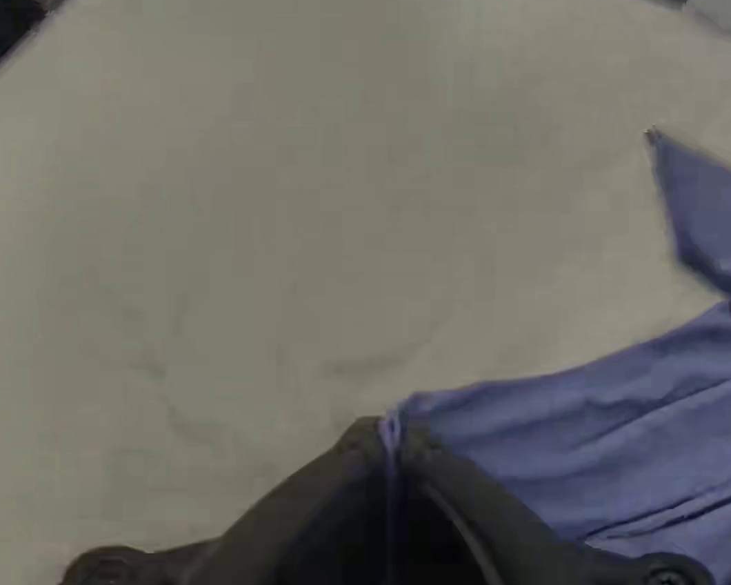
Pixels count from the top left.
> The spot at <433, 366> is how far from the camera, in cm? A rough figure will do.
21 cm
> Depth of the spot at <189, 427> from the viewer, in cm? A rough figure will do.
19 cm
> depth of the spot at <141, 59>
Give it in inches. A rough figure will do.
15 in
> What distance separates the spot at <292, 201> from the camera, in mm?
259 mm
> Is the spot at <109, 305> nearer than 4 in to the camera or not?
nope
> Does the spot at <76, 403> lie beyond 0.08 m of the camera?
yep
